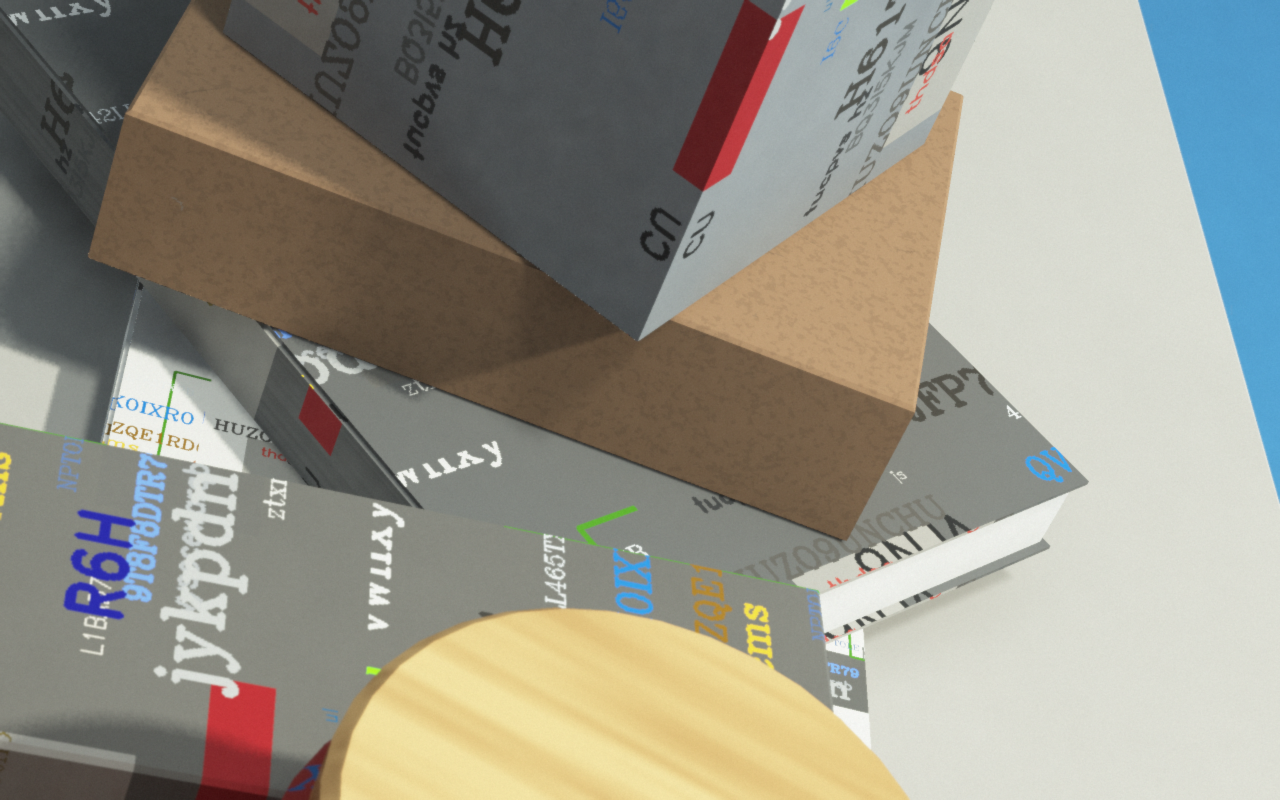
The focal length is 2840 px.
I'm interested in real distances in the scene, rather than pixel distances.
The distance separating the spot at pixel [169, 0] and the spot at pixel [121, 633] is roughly 244 mm.
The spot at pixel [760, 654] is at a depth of 448 mm.
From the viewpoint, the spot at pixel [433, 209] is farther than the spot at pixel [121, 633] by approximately 125 mm.
